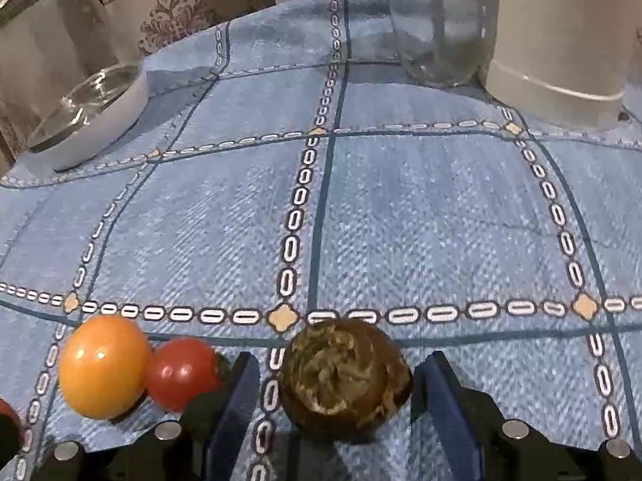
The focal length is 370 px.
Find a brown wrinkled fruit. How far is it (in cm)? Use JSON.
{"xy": [345, 378], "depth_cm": 10.5}
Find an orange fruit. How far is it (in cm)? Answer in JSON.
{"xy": [104, 366], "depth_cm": 10.9}
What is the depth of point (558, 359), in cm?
11.4
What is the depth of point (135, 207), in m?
0.200
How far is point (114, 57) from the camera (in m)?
0.342
